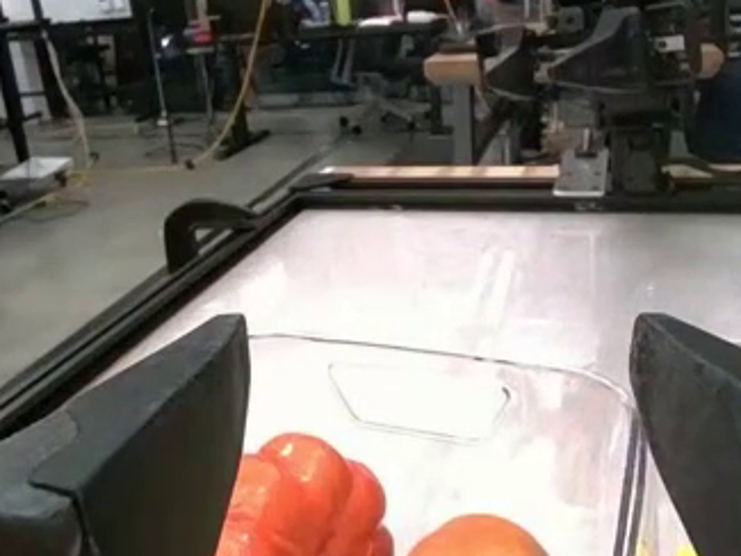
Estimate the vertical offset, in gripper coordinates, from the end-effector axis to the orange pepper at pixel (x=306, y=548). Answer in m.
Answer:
Down by 0.129 meters.
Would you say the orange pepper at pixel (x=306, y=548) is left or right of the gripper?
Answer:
Left.
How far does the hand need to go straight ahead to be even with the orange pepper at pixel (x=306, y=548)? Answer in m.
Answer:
About 0.095 meters.
